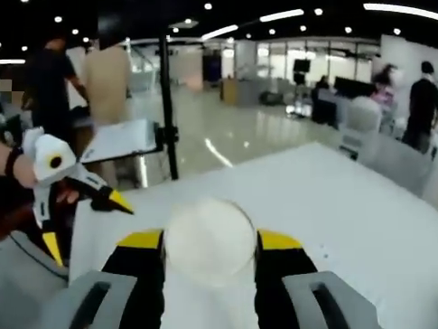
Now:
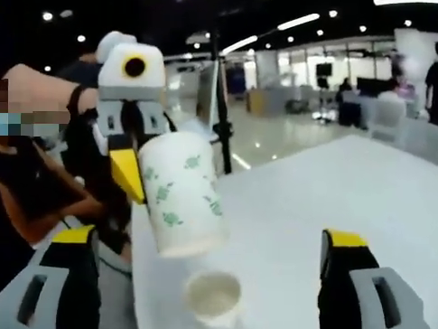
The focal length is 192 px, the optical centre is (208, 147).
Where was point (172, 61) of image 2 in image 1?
[150, 43]
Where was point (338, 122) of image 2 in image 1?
[311, 118]
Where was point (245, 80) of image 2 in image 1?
[221, 69]
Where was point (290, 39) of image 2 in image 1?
[271, 31]
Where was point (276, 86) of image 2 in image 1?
[252, 77]
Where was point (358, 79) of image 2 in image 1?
[337, 78]
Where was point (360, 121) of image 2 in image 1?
[334, 120]
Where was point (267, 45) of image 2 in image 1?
[248, 35]
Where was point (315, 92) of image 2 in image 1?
[291, 86]
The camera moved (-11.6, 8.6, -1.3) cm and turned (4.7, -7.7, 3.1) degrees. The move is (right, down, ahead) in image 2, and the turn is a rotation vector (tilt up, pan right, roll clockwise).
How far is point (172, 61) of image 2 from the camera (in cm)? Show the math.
Same point in image 1: (150, 43)
Lens distortion: too large to triangulate
Estimated depth: about 545.0 cm
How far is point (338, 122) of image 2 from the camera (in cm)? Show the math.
Same point in image 1: (311, 118)
Lens distortion: too large to triangulate
Estimated depth: about 401.7 cm
